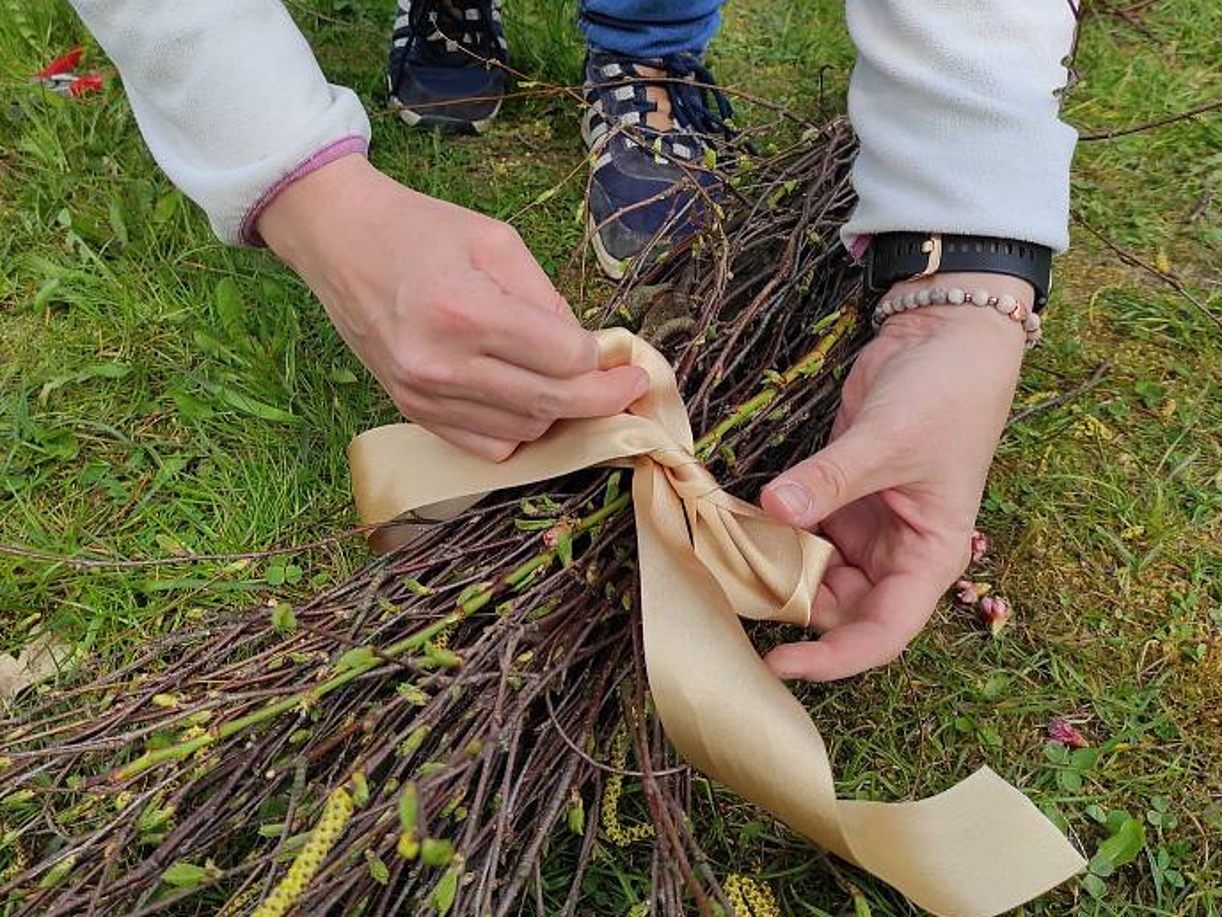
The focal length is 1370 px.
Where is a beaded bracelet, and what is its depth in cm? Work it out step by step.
Position in the image: (960, 299)
Endpoints: (878, 304), (1039, 317)
Size in pixels = √((1039 - 878)² + (317 - 304)²) = 162 px
Physical size ≈ 6.2 cm
Depth = focal length · physical size / size in pixels = 1370 · 6.2 / 162 = 52.4 cm
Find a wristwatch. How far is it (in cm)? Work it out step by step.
Position in the image: (956, 258)
Endpoints: (867, 255), (1048, 263)
Size in pixels = √((1048 - 867)² + (263 - 255)²) = 181 px
Physical size ≈ 6.9 cm
Depth = focal length · physical size / size in pixels = 1370 · 6.9 / 181 = 52.2 cm
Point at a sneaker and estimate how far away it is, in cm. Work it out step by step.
Position in the image: (650, 153)
Endpoints: (624, 276), (663, 57)
Size in pixels = √((663 - 624)² + (276 - 57)²) = 222 px
Physical size ≈ 12.6 cm
Depth = focal length · physical size / size in pixels = 1370 · 12.6 / 222 = 77.8 cm
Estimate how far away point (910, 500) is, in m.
0.500
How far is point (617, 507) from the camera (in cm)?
52.5
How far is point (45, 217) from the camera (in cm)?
79.6
